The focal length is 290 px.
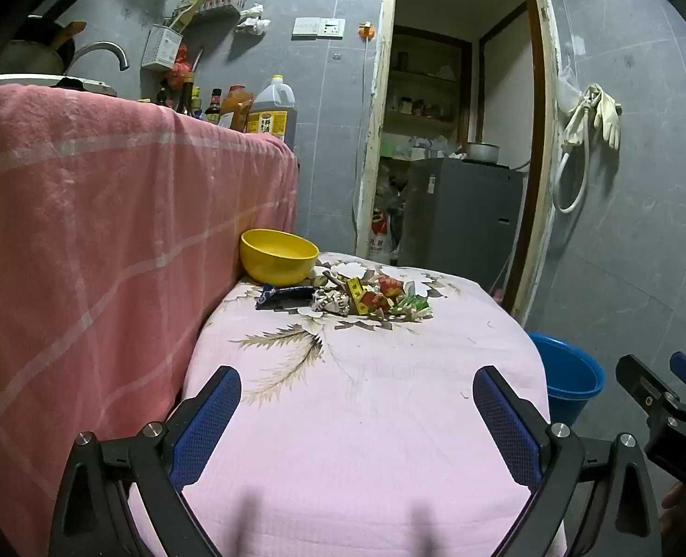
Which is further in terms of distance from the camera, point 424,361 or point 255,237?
point 255,237

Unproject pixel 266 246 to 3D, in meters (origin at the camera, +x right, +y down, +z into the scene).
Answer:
(-0.146, -0.062, 0.530)

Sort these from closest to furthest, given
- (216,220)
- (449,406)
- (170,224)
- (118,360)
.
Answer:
(118,360), (170,224), (449,406), (216,220)

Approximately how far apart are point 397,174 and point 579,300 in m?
1.32

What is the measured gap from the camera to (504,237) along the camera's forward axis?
130.4cm

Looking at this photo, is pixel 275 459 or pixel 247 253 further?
pixel 247 253

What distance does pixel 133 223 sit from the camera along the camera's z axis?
17.5 centimetres

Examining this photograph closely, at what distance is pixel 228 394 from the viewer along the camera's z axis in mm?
100

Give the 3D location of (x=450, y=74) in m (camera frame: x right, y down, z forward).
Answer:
(0.842, -1.653, 1.734)

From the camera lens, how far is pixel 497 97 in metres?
1.42

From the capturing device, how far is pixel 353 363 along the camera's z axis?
28.8 cm

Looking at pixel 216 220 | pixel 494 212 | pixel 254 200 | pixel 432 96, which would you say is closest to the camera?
pixel 216 220

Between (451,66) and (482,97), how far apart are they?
0.41 metres

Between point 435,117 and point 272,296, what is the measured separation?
2.15m

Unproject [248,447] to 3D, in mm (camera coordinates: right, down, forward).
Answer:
(-76, 131, 185)

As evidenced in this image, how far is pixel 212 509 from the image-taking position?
13.1 centimetres

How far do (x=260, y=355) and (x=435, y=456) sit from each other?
0.647 feet

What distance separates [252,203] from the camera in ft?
1.55

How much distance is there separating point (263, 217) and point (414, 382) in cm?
42.1

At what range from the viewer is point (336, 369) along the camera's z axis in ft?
0.92

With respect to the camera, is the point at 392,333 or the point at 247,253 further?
the point at 247,253

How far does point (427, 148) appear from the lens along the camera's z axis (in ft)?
6.70

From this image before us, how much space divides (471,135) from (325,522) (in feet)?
7.64
